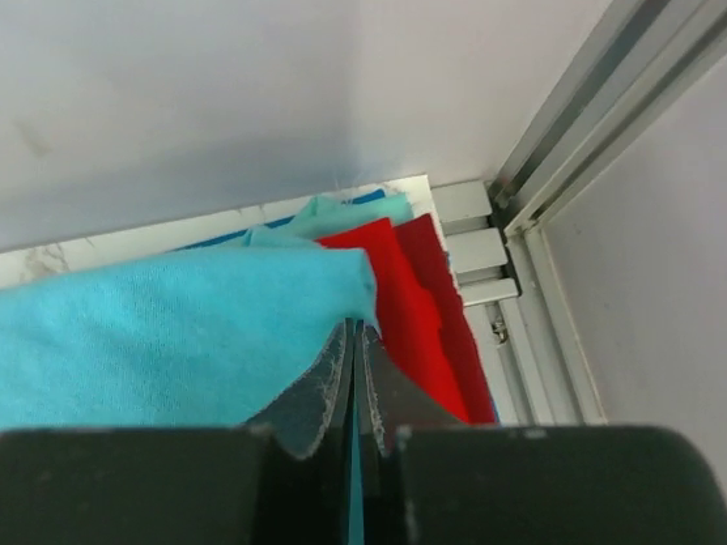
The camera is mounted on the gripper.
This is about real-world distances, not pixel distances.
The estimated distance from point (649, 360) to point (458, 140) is 13.4 centimetres.
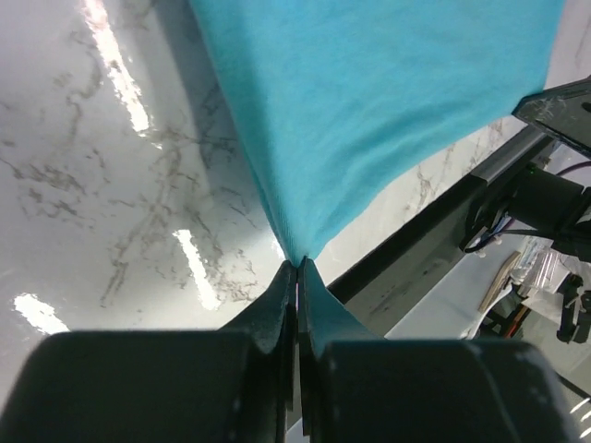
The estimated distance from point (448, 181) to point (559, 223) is 17.2 centimetres.
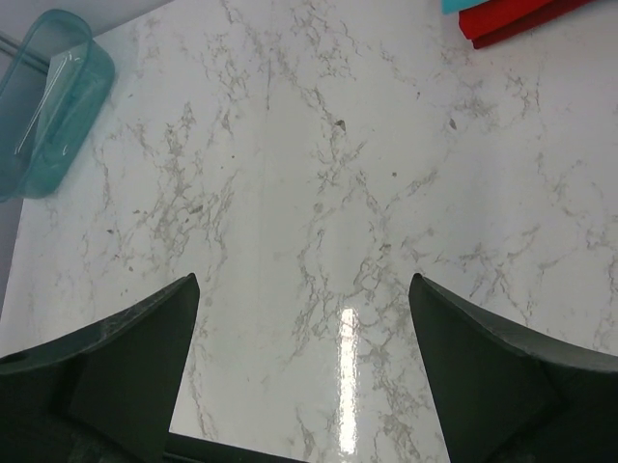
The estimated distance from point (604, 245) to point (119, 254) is 62.3 centimetres.
